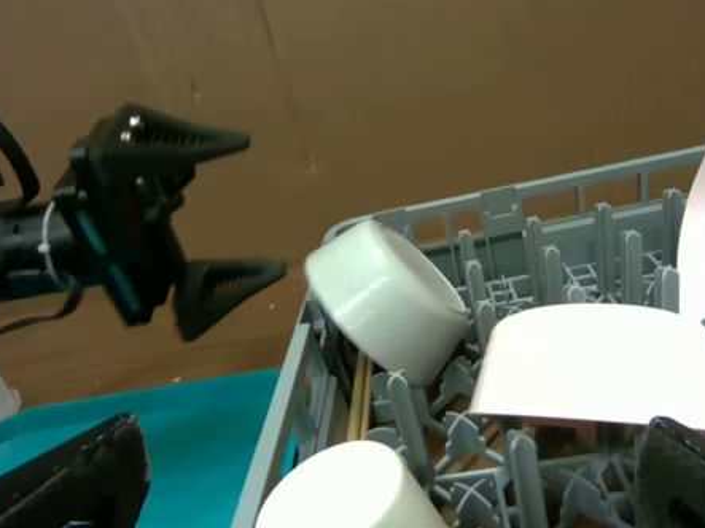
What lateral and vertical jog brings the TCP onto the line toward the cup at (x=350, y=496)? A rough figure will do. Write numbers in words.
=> Left by one centimetre, down by seven centimetres
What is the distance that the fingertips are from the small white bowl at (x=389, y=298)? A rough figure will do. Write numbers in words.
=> Nineteen centimetres
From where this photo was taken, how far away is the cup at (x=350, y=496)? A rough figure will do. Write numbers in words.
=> Seventeen centimetres
